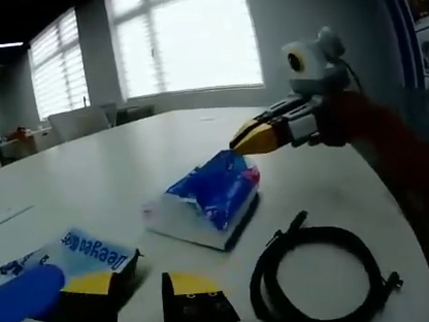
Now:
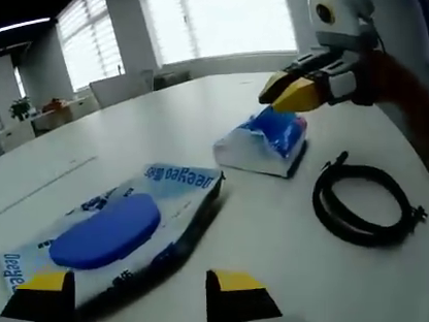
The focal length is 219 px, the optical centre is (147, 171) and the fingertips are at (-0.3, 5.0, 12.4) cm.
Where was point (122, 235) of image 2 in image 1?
[26, 312]
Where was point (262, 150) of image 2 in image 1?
[194, 218]
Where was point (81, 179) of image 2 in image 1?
[13, 231]
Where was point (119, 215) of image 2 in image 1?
[27, 287]
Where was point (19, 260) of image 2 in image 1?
out of view
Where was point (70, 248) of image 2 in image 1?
out of view
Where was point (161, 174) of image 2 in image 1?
[76, 244]
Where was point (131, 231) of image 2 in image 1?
[34, 309]
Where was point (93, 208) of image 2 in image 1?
[10, 273]
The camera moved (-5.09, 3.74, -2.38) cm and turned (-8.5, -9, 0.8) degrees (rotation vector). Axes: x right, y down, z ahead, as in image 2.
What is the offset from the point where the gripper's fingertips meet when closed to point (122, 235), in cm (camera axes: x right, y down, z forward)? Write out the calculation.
Match in image 1: (26, 312)
Lens distortion: too large to triangulate
Depth by eye ≈ 16.6 cm
Right of the camera ≈ -2.0 cm
Down from the camera ≈ 5.0 cm
From the fingertips = (right, down, depth) - fingertips = (-2.0, 5.0, 16.6) - (-0.3, 5.0, 12.4) = (-1.7, 0.0, 4.2) cm
Is that point where the fingertips would close? no
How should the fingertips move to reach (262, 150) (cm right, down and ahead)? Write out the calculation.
Match in image 1: (194, 218)
Lens distortion: too large to triangulate
Depth by eye ≈ 21.5 cm
Right of the camera ≈ 12.5 cm
Down from the camera ≈ -2.3 cm
From the fingertips = (right, down, depth) - fingertips = (12.5, -2.3, 21.5) - (-0.3, 5.0, 12.4) = (12.8, -7.3, 9.1) cm
Is that point where the fingertips would close? no
